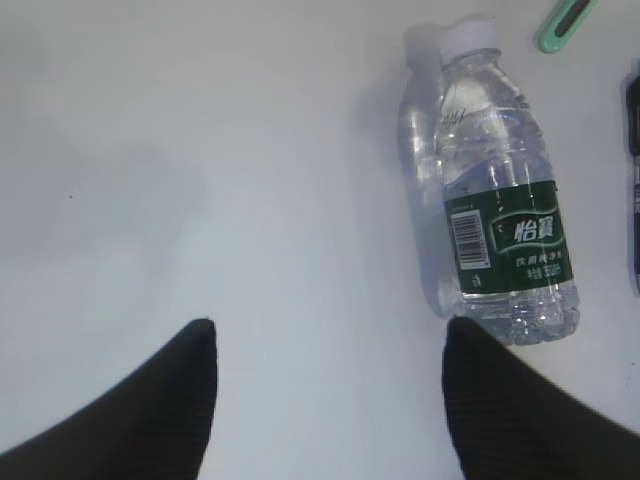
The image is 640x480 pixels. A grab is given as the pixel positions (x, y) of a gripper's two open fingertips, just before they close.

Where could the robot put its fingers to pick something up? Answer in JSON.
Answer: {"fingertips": [[423, 192], [558, 171]]}

